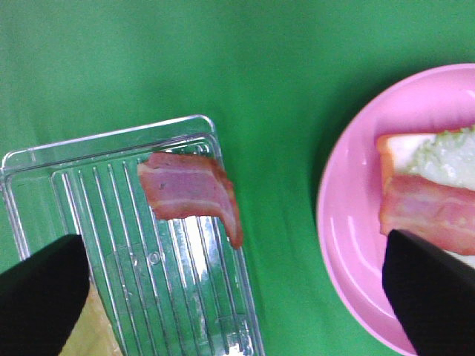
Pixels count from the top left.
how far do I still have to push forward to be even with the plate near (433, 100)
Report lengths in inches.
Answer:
Depth-wise, along the approach, the plate near (433, 100) lies in front of the fingers by 6.4 in.
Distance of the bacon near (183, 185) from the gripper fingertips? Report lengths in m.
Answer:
The separation between the fingertips and the bacon near (183, 185) measures 0.152 m.
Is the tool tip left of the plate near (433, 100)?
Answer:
yes
